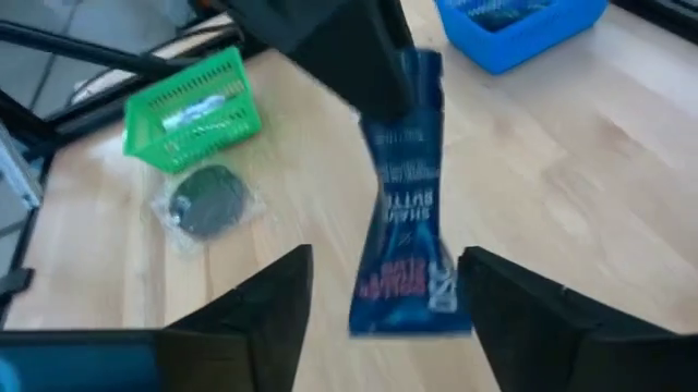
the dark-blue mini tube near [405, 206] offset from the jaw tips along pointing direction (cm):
1.0
